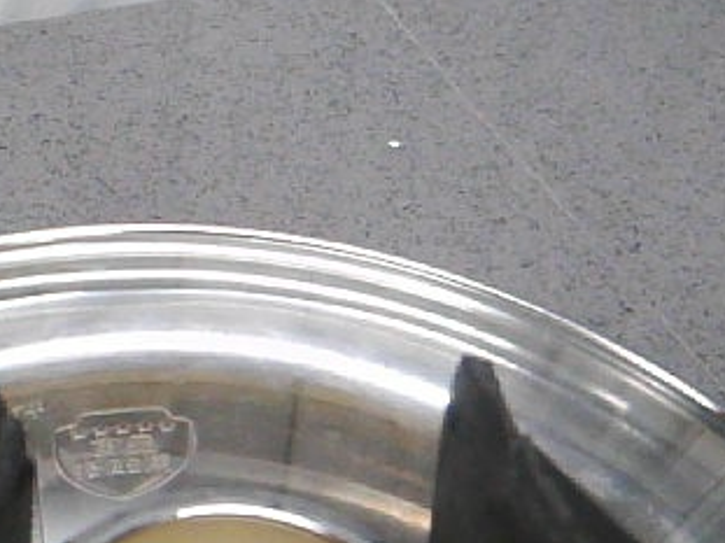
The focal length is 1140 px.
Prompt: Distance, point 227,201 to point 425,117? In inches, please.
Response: 4.1 in.

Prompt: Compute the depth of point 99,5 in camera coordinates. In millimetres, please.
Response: 507 mm.

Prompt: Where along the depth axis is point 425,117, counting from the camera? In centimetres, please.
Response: 48.6 cm.

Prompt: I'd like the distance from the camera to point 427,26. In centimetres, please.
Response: 53.5 cm.

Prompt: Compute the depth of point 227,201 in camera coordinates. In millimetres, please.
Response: 429 mm.

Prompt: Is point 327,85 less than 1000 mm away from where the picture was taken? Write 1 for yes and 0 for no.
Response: 1

